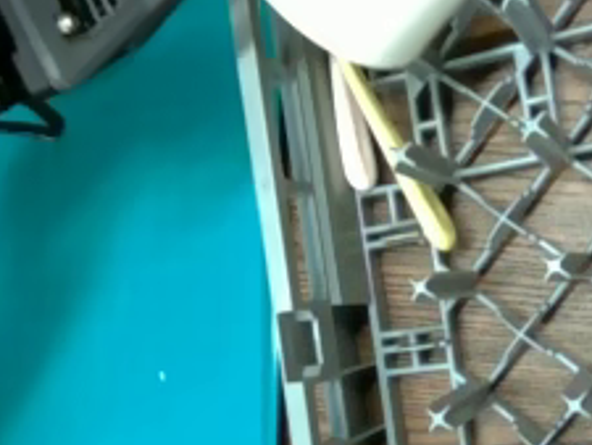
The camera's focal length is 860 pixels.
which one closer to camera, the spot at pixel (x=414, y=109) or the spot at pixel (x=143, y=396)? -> The nearer one is the spot at pixel (x=414, y=109).
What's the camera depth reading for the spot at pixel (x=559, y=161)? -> I'd estimate 15.5 inches.
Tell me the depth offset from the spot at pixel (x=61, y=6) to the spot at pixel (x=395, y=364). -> Looks like 4.7 inches.
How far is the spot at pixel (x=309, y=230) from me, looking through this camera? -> Its depth is about 14.9 inches.
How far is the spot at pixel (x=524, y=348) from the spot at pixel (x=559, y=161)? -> 3.5 inches
